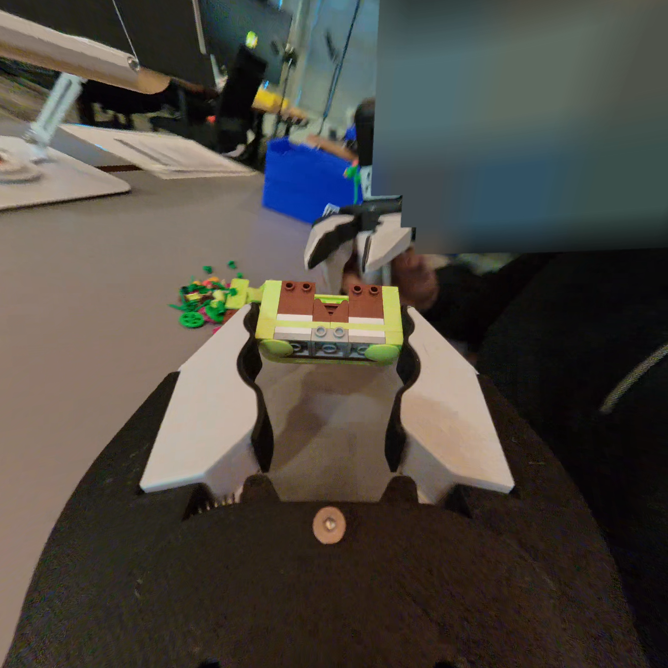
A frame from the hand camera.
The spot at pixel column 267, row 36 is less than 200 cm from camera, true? nope
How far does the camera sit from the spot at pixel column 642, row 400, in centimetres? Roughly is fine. 16 cm
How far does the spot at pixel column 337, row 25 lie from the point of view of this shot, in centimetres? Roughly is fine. 497 cm
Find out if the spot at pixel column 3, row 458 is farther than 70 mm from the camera yep
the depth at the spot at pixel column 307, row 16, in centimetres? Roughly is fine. 499 cm
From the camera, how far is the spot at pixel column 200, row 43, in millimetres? 364 mm
